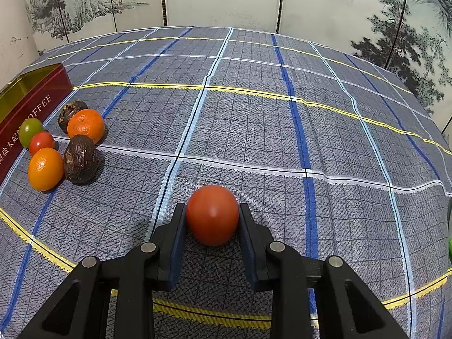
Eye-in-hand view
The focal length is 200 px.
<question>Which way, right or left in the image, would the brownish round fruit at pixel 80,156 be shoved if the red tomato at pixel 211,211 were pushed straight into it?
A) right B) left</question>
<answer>B</answer>
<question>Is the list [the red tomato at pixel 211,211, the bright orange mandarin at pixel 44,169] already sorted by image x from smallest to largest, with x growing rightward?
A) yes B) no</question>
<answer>B</answer>
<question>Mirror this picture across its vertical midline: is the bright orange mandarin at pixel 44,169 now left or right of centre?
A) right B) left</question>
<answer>A</answer>
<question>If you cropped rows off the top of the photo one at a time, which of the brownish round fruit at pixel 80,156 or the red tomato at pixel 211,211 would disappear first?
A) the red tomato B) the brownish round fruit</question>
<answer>B</answer>
